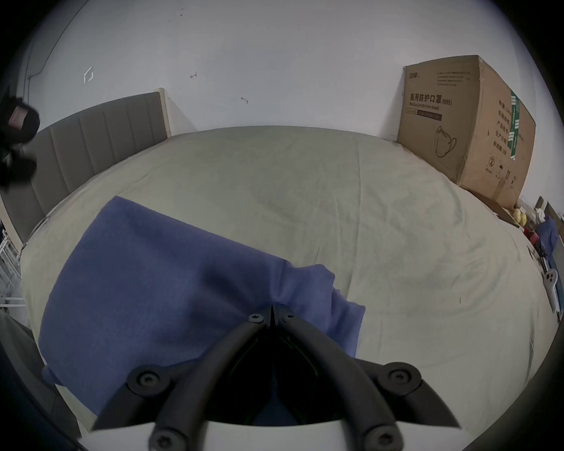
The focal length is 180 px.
pixel 416,150 distance from lens - 65.2cm
pixel 376,232 distance from lens - 19.6cm
pixel 281,182 distance from lens - 29.1cm
pixel 282,104 distance from lens - 85.1cm
